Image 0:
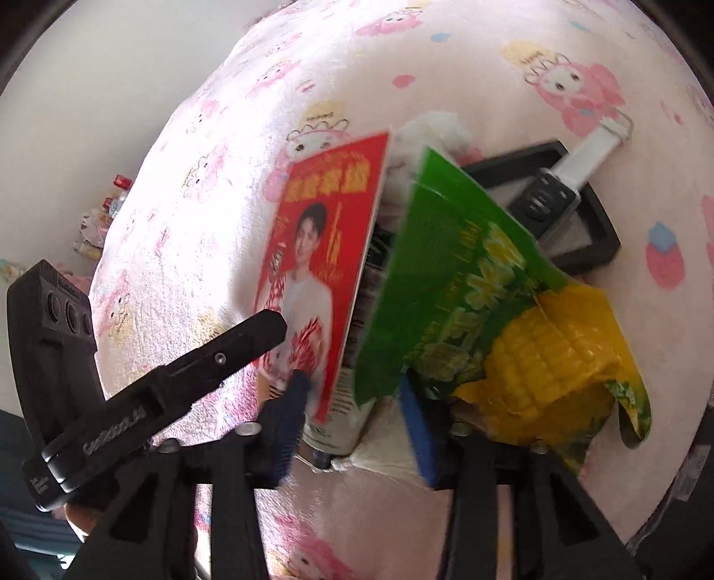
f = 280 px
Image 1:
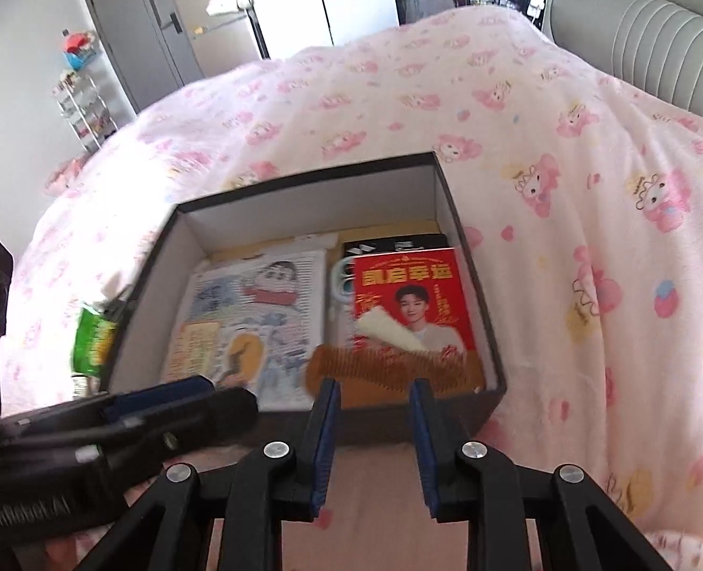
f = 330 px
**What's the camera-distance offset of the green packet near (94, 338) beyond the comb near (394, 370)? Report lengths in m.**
Around 0.116 m deeper.

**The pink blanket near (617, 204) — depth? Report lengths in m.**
It's roughly 0.253 m from the lens.

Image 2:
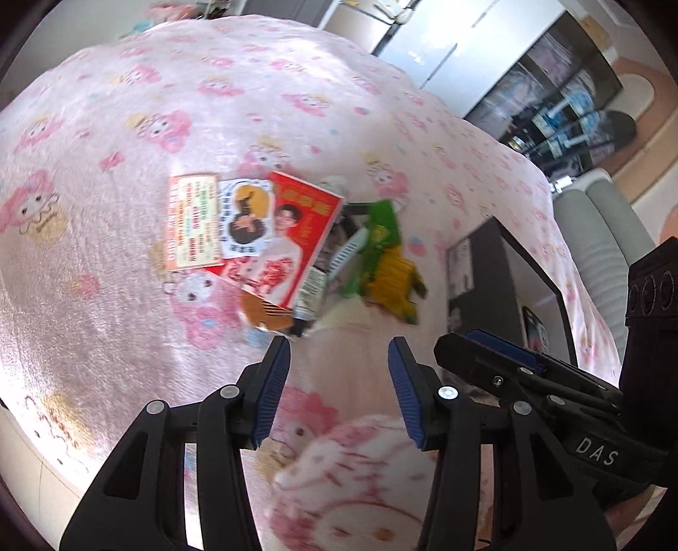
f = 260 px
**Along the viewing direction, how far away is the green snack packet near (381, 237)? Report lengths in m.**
Roughly 0.289 m from the viewpoint.

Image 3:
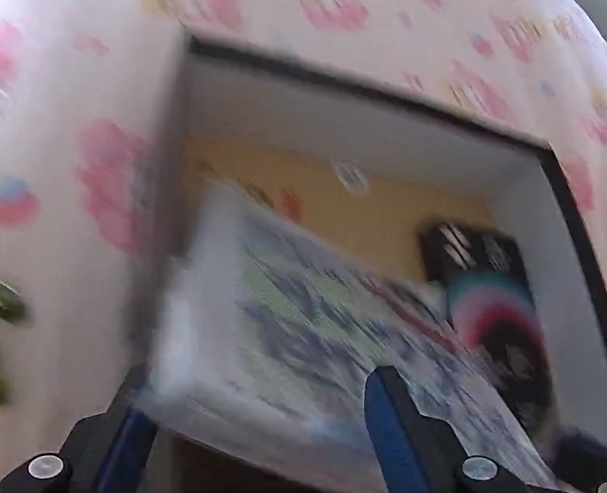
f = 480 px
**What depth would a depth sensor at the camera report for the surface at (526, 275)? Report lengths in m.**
Approximately 0.364 m.

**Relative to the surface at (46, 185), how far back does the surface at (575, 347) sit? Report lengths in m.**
Depth difference is 0.058 m.

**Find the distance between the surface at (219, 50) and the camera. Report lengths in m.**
It's about 0.251 m away.

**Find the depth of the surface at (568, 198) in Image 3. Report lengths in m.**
Around 0.351 m.

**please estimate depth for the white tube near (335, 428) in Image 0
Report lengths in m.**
0.121 m from the camera.

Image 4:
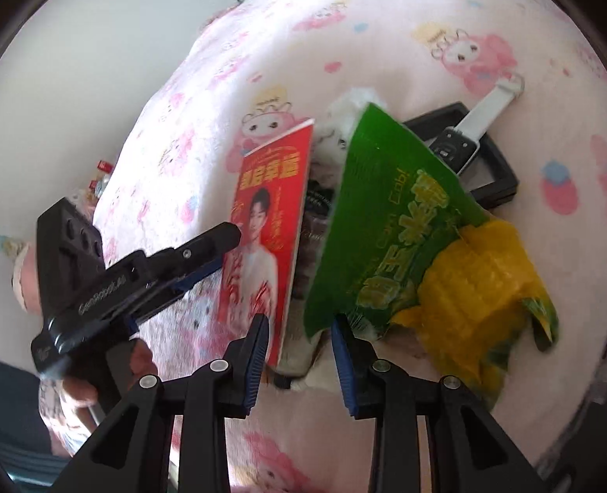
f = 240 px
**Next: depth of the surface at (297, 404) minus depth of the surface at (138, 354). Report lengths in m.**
0.031 m behind.

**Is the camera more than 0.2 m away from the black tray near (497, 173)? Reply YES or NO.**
NO

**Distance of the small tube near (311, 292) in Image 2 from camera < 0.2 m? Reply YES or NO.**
NO

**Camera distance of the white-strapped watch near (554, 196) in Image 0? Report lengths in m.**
The depth is 0.089 m.

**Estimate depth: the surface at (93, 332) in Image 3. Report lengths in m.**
Close to 0.237 m.

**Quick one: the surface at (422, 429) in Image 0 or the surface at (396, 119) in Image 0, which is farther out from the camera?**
It would be the surface at (396, 119) in Image 0.

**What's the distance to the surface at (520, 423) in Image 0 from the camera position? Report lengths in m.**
Maybe 0.072 m.

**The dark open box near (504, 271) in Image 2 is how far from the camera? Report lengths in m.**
Around 0.299 m.

